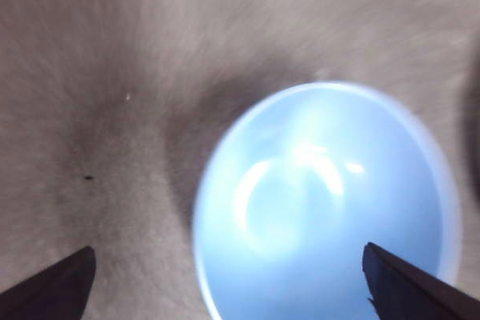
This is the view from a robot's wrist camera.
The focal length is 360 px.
What advance is still needed to bring the fingertips level with the blue bowl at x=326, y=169 (centimeters)? Approx. 9.6cm.
does the gripper need to shift left to line up with the blue bowl
(yes/no) no
